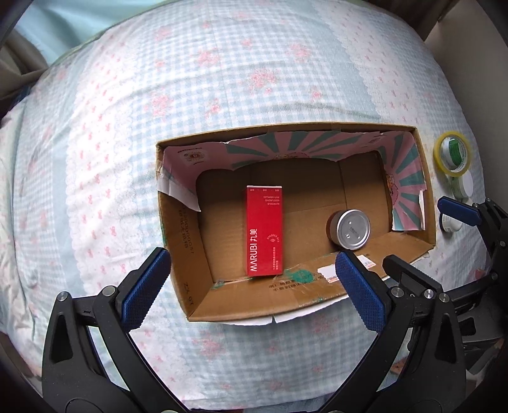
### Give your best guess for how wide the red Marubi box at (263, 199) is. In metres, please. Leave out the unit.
0.041

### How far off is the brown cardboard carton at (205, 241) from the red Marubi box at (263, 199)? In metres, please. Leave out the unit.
0.097

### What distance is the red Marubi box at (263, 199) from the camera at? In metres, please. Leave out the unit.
0.221

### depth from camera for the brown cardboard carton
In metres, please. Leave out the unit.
0.248

